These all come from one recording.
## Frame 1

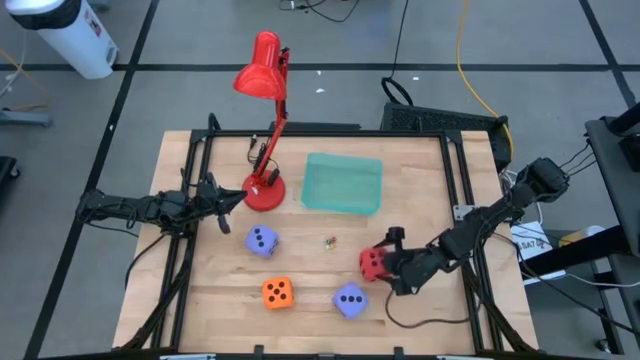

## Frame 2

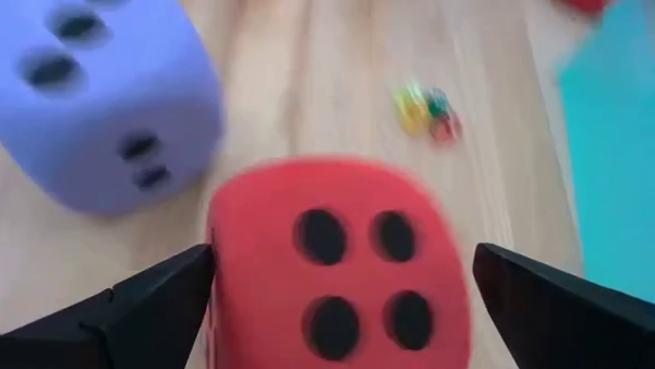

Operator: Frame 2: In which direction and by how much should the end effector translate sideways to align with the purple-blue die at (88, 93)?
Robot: 3.3 in to the left.
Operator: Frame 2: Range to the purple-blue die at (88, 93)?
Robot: Approximately 4.7 in.
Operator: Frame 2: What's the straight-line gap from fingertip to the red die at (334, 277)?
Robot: Approximately 0.4 in.
